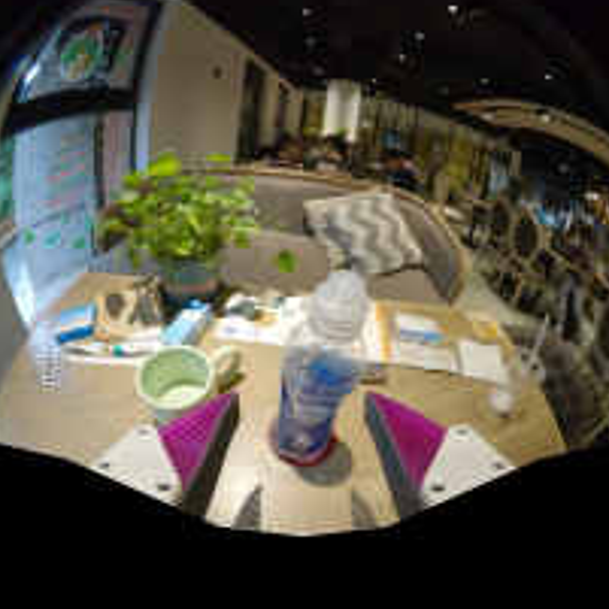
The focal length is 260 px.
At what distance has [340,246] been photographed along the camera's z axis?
48.35 inches

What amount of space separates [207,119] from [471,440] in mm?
2856

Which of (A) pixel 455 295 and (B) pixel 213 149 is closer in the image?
(A) pixel 455 295

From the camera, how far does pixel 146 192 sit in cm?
120.4

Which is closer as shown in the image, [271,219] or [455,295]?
[455,295]

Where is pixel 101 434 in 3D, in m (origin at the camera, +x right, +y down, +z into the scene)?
(-0.282, 0.185, 0.246)

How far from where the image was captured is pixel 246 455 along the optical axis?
0.286 metres

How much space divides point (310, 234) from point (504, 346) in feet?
3.702

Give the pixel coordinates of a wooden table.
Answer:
[71,407]

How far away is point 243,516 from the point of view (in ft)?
0.710

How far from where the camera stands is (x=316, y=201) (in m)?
1.314

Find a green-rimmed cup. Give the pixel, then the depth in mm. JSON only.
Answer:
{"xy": [177, 377], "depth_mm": 337}

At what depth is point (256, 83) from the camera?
2951mm

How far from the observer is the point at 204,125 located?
1979mm

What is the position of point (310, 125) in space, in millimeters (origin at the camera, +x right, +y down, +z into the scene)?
(143, -4231, 5242)

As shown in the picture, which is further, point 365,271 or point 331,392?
point 365,271

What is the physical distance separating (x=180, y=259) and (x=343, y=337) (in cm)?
35.2

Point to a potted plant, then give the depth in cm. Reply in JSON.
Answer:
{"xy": [183, 222], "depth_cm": 38.5}

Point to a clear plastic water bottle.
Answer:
(322, 359)

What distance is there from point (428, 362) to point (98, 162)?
1839mm

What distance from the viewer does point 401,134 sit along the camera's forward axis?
4935mm
